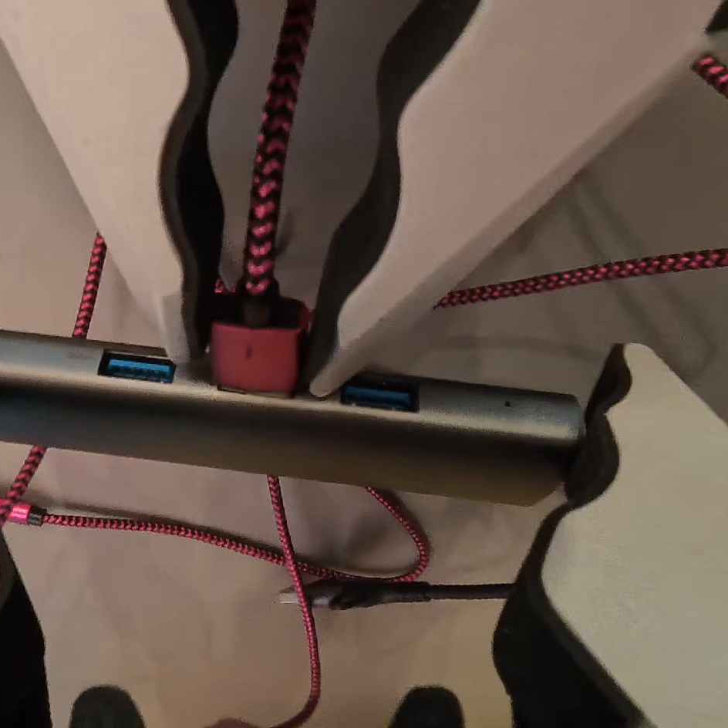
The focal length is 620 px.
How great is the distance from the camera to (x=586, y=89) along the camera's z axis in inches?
2.29

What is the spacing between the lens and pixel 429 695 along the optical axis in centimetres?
6.0

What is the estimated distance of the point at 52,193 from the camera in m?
0.164

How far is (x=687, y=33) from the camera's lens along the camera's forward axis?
2.17 inches

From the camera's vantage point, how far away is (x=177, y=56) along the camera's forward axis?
55 mm

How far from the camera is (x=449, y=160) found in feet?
0.204

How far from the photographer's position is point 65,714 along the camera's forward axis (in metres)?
0.261

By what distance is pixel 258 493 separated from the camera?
0.727ft

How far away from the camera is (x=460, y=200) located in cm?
6.5
